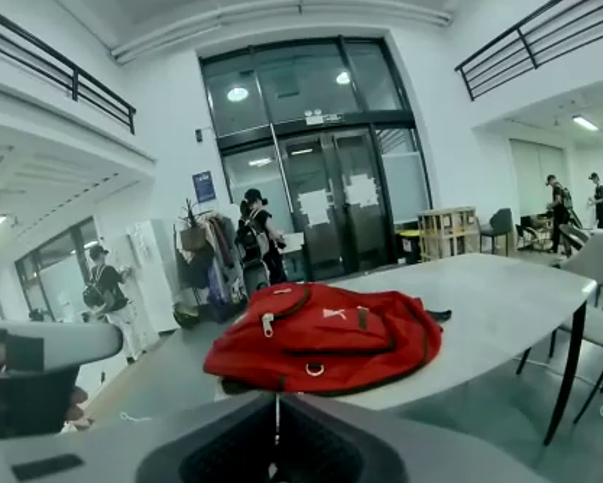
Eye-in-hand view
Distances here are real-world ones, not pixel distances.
- Euclidean distance the spot at pixel 247,143 to the spot at pixel 223,317: 2.7 metres.
- backpack pixel: 326,336
- d(the spot at pixel 136,301, the spot at pixel 120,184): 1.9 metres.
